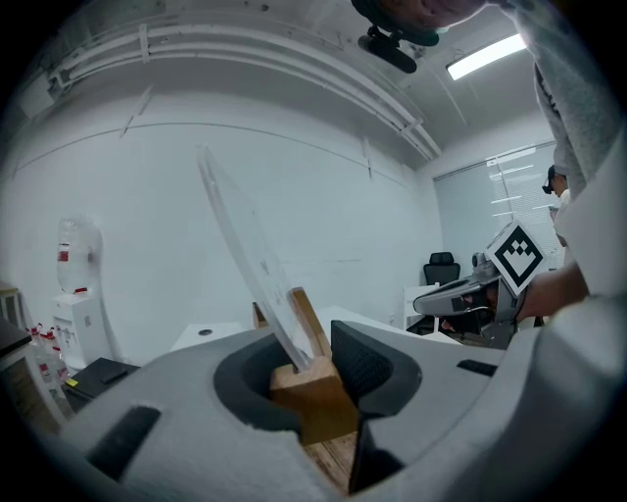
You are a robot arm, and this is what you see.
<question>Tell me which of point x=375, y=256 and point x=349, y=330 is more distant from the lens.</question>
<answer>Point x=375, y=256</answer>
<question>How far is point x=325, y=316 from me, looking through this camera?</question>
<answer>78.1 centimetres</answer>
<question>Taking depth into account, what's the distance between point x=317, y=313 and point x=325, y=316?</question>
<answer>6.5 centimetres</answer>
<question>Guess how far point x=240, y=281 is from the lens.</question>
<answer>87.0 centimetres</answer>
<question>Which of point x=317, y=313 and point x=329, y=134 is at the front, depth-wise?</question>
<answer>Point x=317, y=313</answer>
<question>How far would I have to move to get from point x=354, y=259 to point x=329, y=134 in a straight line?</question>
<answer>129.4 centimetres</answer>
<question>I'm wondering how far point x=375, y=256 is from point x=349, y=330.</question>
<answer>147.5 centimetres</answer>
